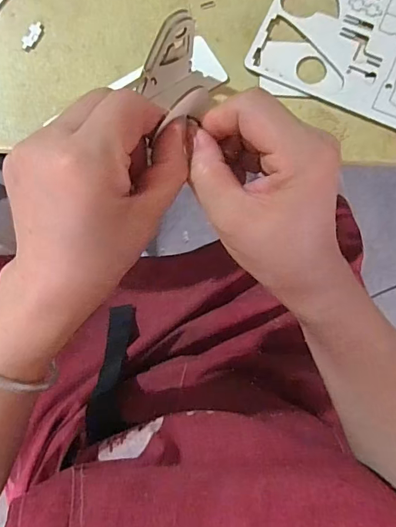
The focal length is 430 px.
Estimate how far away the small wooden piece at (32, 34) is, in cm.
35.0
